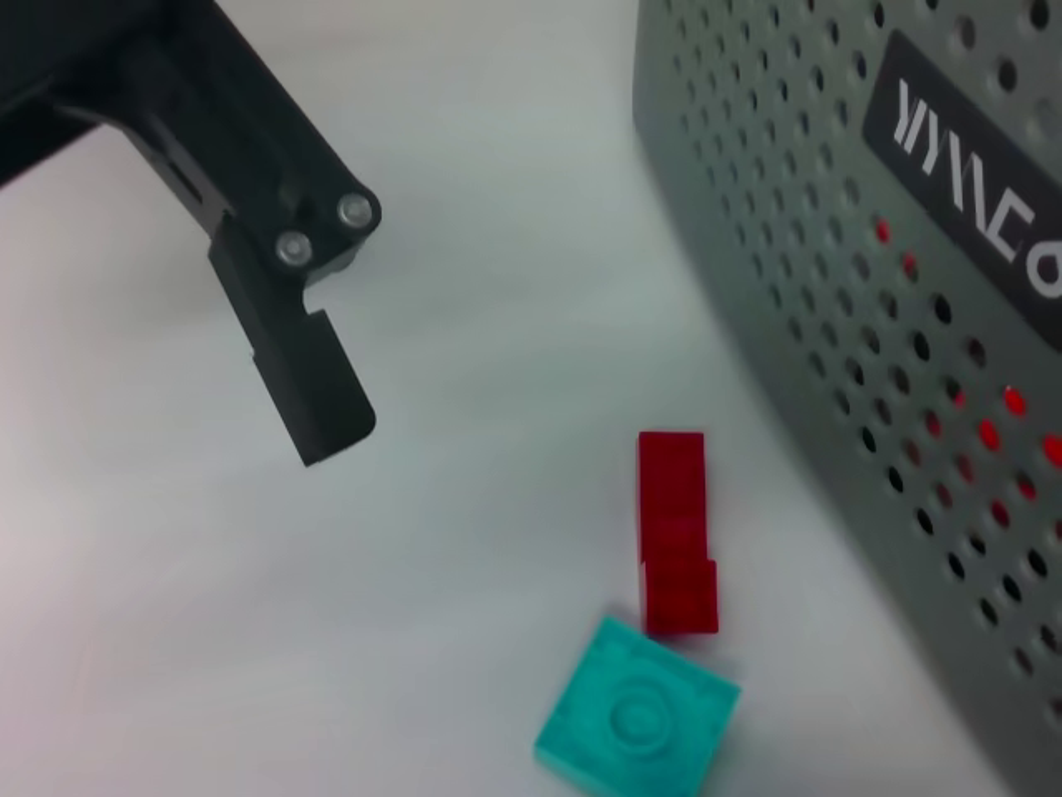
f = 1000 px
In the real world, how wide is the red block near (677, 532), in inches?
~0.6 inches
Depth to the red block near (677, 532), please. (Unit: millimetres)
~226 millimetres
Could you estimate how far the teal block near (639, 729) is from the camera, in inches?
~8.0 inches
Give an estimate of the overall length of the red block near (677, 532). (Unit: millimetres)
~49 millimetres
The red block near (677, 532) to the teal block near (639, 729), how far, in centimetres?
~4.5 centimetres
